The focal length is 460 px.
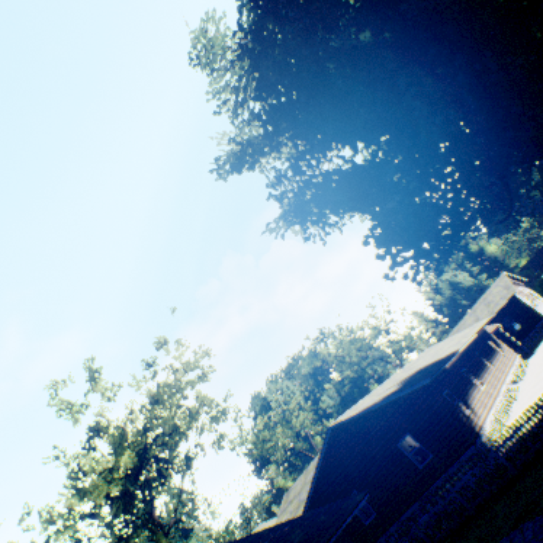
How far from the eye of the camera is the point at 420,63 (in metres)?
21.4

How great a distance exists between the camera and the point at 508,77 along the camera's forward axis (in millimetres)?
22400

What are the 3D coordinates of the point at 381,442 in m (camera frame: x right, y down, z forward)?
(5.92, 9.20, 26.82)

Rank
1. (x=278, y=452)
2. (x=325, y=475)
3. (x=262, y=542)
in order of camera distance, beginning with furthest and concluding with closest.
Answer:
(x=278, y=452)
(x=325, y=475)
(x=262, y=542)

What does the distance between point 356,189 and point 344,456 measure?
1601 centimetres

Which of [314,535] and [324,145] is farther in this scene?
[324,145]

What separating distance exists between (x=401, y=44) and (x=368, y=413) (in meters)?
19.4

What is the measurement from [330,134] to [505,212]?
10599mm

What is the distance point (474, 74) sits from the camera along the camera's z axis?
74.1 ft

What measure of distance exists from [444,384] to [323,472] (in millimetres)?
8881

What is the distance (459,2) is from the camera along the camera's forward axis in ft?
71.0

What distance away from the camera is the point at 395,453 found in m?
26.4

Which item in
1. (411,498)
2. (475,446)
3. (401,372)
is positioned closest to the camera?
(475,446)

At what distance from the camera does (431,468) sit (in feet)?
83.6

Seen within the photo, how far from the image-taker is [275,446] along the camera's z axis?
260 ft

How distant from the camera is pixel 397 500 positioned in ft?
87.4

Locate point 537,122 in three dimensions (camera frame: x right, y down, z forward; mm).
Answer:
(12886, -7363, 22904)

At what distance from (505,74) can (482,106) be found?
5.70 feet

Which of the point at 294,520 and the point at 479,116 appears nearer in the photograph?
the point at 294,520

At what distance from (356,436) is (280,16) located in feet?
77.4

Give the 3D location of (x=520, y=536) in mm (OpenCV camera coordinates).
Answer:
(6831, 7232, 13973)

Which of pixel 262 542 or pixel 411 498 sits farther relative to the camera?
pixel 411 498

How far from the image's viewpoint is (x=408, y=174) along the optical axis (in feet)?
80.5
